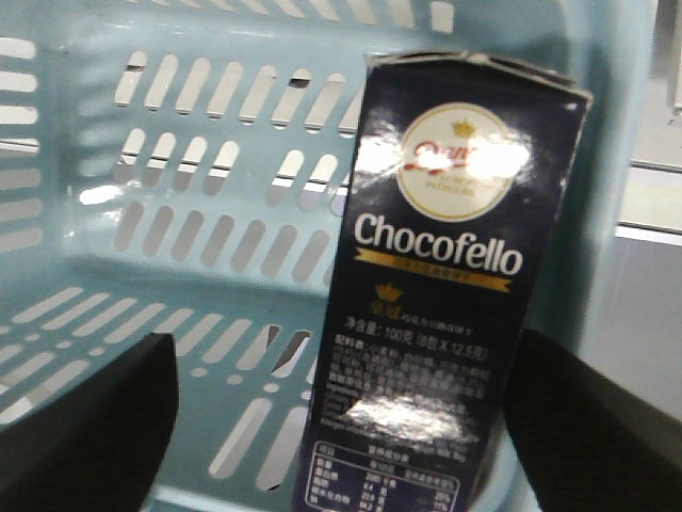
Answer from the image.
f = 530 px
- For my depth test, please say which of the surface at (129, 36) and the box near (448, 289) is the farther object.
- the surface at (129, 36)
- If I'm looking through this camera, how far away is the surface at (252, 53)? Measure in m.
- 0.274 m
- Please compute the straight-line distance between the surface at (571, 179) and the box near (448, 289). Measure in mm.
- 46 mm
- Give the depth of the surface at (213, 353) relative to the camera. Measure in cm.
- 25.5 cm
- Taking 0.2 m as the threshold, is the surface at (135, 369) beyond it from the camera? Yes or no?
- no
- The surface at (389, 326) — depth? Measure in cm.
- 10.8 cm
